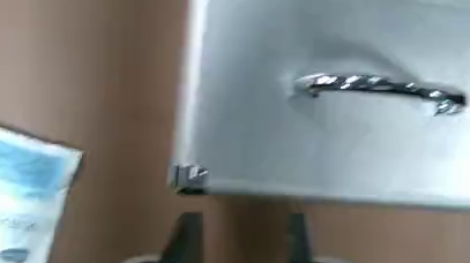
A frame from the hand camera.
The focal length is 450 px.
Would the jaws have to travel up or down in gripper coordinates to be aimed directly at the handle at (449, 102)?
Move up.
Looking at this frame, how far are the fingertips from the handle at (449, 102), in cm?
It measures 19.3 centimetres.
